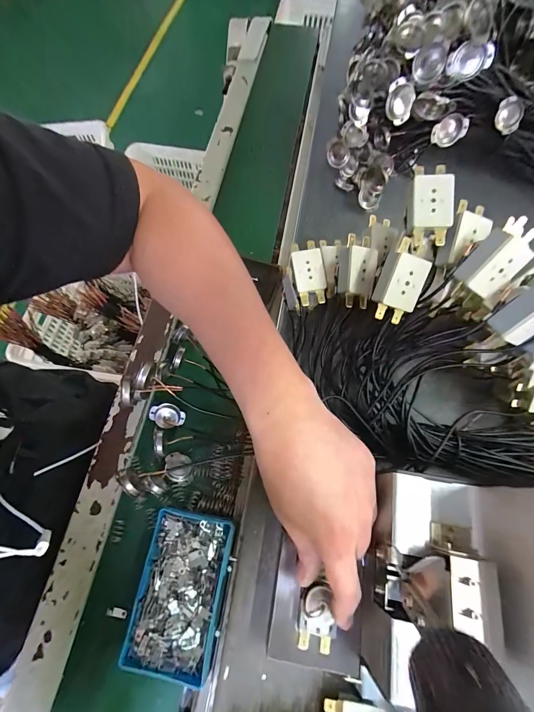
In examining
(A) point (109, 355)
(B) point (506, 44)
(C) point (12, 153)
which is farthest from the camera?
(A) point (109, 355)

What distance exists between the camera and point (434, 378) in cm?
33.5

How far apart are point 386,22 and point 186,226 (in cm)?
35.1

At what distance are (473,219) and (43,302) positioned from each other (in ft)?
3.291

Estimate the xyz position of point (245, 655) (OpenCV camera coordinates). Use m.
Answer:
(-0.016, 0.229, 0.243)

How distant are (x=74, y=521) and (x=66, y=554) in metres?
0.027

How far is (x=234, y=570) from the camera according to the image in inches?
10.82

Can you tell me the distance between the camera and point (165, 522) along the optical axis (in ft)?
0.959

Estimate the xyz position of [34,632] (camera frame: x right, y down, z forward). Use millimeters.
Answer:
(-199, 237, 273)

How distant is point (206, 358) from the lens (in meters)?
0.337

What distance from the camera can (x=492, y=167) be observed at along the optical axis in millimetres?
438

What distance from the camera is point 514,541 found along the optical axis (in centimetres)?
19.2

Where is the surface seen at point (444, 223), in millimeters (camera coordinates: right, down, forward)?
(127, -94, 227)

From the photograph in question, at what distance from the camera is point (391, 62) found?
1.116ft

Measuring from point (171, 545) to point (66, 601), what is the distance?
10.3 cm

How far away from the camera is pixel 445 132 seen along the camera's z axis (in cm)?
34.1

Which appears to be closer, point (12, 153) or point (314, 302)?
point (12, 153)

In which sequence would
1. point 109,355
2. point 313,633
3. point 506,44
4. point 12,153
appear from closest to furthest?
point 12,153 → point 313,633 → point 506,44 → point 109,355

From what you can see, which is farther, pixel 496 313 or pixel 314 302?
pixel 314 302

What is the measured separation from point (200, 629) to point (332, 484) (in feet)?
0.607

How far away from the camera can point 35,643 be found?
10.65 inches

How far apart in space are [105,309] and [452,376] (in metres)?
0.894

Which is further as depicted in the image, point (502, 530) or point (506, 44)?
point (506, 44)
